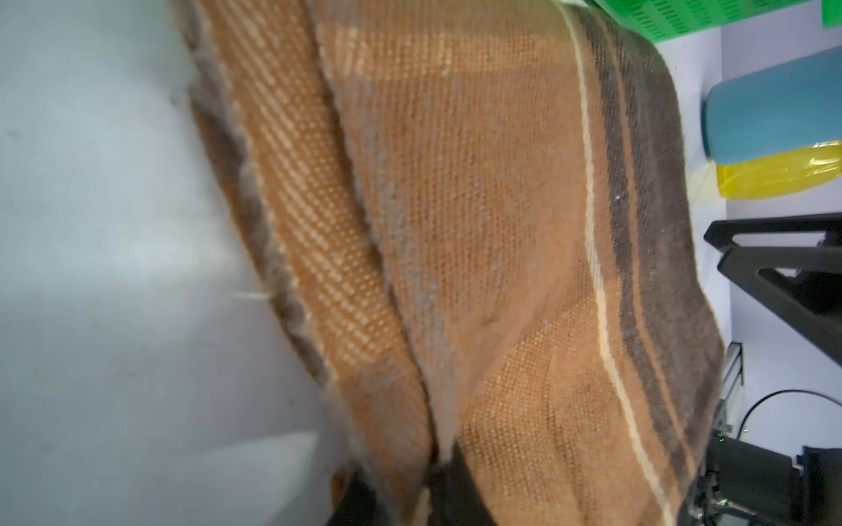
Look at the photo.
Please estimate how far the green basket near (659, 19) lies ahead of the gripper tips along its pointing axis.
about 17.5 centimetres
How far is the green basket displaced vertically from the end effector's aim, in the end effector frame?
up by 13.3 centimetres
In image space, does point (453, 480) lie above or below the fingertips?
below
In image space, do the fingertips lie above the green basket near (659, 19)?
no
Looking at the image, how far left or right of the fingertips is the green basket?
right by 15.9 centimetres
